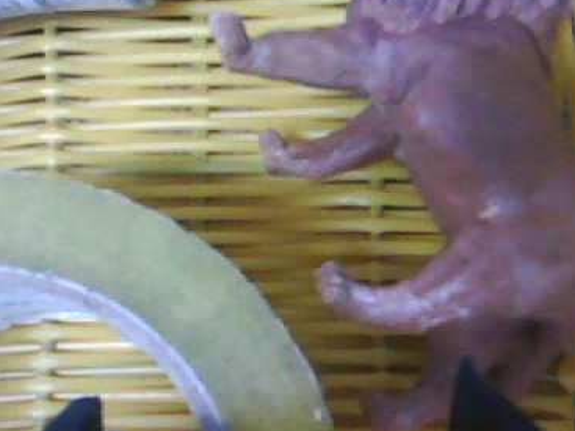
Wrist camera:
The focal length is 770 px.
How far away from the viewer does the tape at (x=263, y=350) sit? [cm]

Estimated at 11.3 centimetres.

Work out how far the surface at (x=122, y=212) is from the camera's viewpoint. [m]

0.119 metres, roughly.

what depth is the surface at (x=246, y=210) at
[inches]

The depth is 6.7 inches.

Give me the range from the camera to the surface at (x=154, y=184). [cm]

The depth is 17.1 centimetres.

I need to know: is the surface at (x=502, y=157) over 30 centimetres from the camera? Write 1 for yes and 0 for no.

0

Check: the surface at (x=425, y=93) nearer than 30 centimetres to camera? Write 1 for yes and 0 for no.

1

